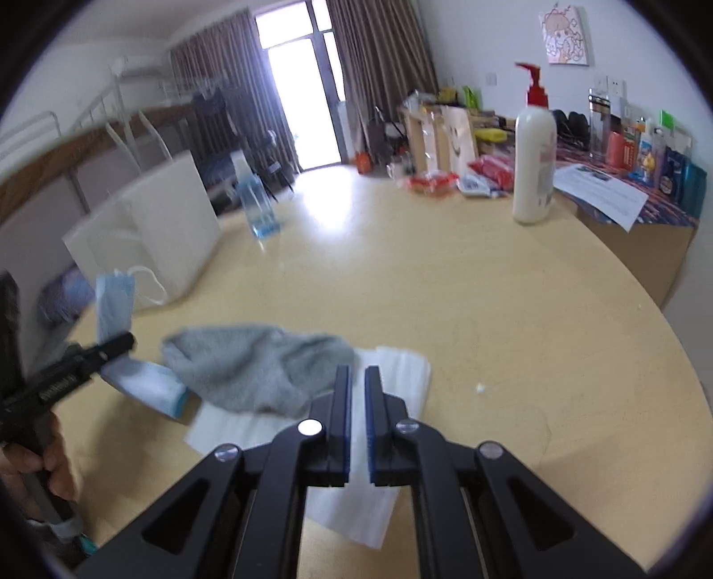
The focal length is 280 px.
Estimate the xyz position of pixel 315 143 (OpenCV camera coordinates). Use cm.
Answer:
(-56.2, -216.4, 321.6)

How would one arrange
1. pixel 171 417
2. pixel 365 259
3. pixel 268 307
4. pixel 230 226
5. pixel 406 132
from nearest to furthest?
1. pixel 171 417
2. pixel 268 307
3. pixel 365 259
4. pixel 230 226
5. pixel 406 132

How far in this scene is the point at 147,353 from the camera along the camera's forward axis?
0.770ft

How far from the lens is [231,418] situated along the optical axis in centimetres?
16.3

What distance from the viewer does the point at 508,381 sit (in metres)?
0.150

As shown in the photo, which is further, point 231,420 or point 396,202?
point 396,202

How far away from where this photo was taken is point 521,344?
16.7 cm

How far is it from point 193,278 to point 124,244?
0.383ft

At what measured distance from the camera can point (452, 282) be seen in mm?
228

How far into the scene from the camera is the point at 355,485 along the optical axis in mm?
122

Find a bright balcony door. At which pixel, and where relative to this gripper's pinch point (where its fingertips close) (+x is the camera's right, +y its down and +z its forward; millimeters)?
(303, 98), offset (-692, -2699, 2638)

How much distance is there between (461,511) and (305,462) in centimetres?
4.3

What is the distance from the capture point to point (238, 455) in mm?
62

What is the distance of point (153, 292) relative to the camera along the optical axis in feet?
0.905

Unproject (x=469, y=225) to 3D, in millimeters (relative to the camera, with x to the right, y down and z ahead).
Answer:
(132, -91, 292)

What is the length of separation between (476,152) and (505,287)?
0.634 metres

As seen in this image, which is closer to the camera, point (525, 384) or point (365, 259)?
point (525, 384)

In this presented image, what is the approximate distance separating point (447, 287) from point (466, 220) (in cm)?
13.0
